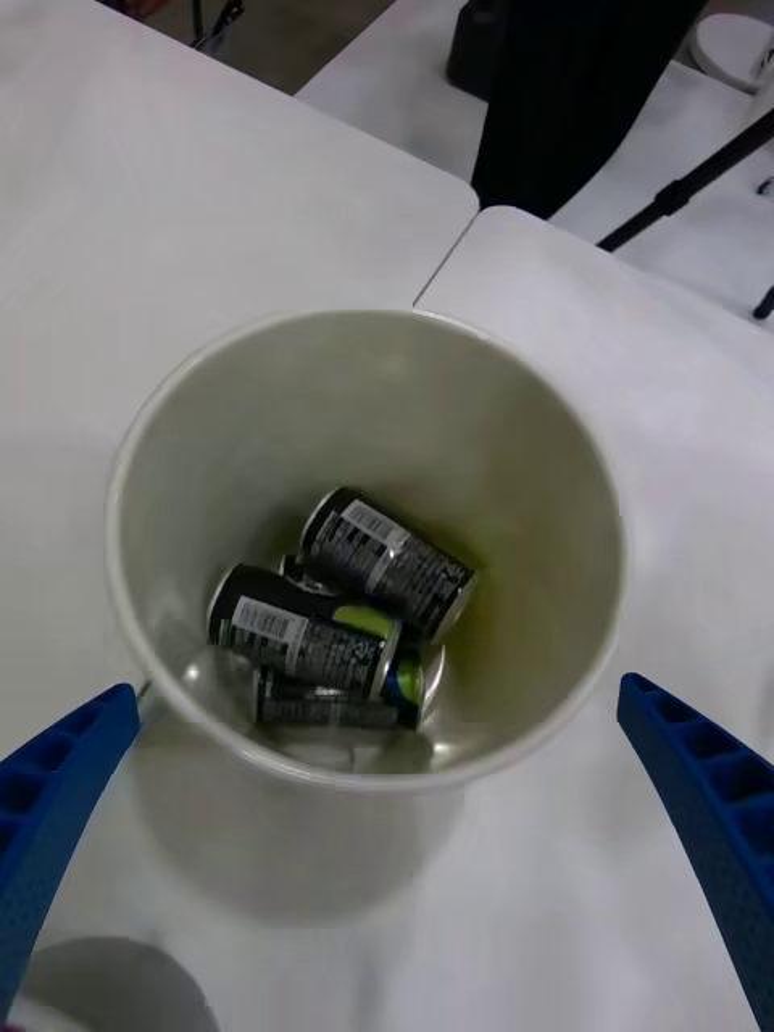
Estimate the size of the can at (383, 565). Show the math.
Actual span ≈ 10.8 cm
Endpoints: (310, 516), (459, 616)
Span in pixels = √((459 − 310)² + (616 − 516)²) = 179 px
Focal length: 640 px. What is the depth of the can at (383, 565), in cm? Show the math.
Distance = focal length × actual span ÷ span in pixels = 640 × 10.8 ÷ 179 = 38.6 cm
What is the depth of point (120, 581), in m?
0.223
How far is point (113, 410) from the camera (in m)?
0.506
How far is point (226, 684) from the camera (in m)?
0.397
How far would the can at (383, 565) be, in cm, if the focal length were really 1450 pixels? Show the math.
Distance = focal length × actual span ÷ span in pixels = 1450 × 10.8 ÷ 179 = 87.5 cm
